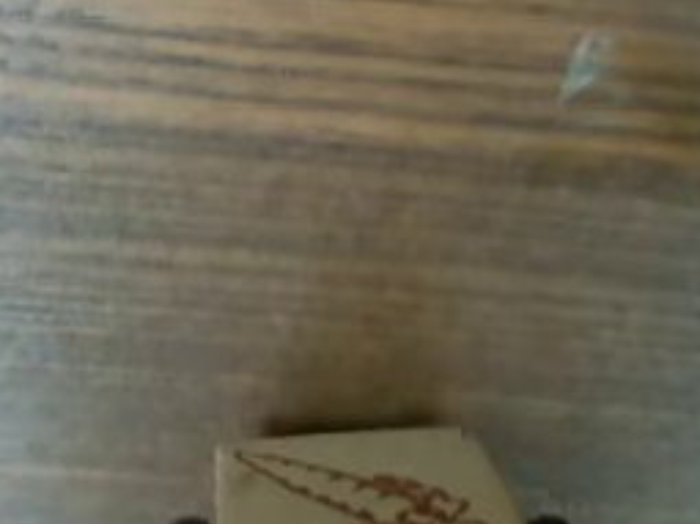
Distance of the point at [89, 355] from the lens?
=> Approx. 10.8 cm.
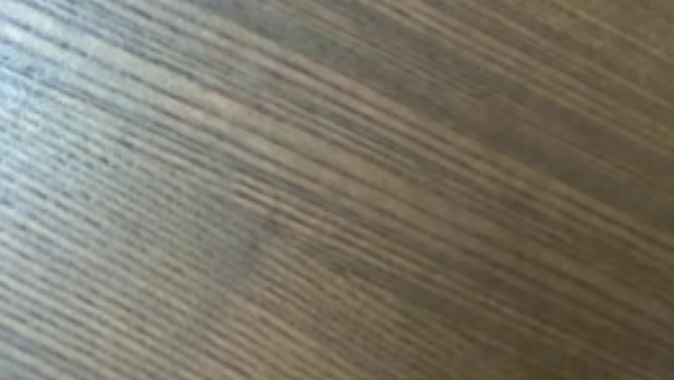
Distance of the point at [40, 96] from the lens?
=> Approx. 16.9 cm.
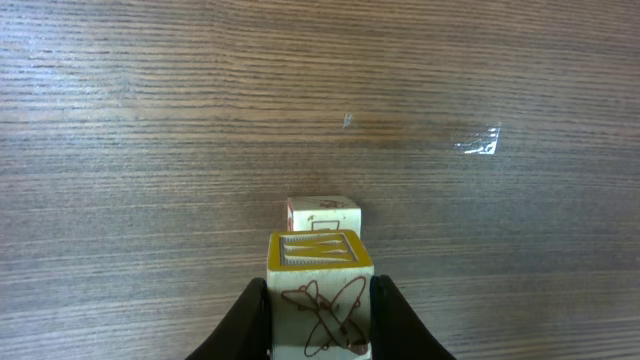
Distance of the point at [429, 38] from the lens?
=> Approx. 16.7 cm.
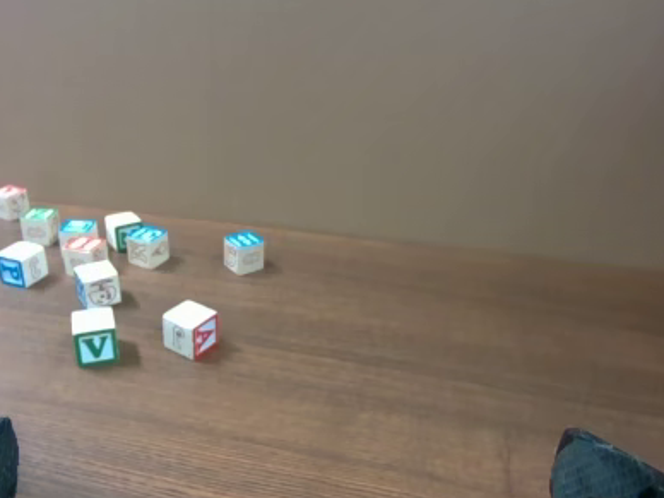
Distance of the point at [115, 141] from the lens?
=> Approx. 61.1 cm.
